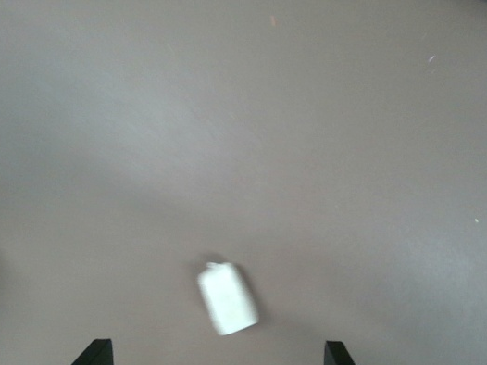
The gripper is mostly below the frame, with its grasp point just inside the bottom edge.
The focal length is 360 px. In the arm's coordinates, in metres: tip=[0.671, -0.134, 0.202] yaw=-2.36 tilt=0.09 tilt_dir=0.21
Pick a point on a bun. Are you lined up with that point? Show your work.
Bun: pixel (229, 298)
Going straight down, the gripper lands at: (246, 279)
Gap right in the picture ≈ -0.018 m
Gap up in the picture ≈ -0.019 m
Picture right, in the arm's axes = (cos(yaw), sin(yaw)) = (cos(-2.36), sin(-2.36)) = (-0.710, -0.704)
Picture up, in the arm's axes = (-sin(yaw), cos(yaw)) = (0.704, -0.710)
Move = gap right * picture right + gap up * picture up = -0.018 * (-0.710, -0.704) + (-0.019) * (0.704, -0.710) = (-0.001, 0.026) m
Target = tip + move = (0.671, -0.134) + (-0.001, 0.026) = (0.670, -0.108) m
Length of the move = sqrt((-0.001)^2 + 0.026^2) = 0.026 m
Lined up (within 0.02 m)? 0.026 >= 0.02, so no
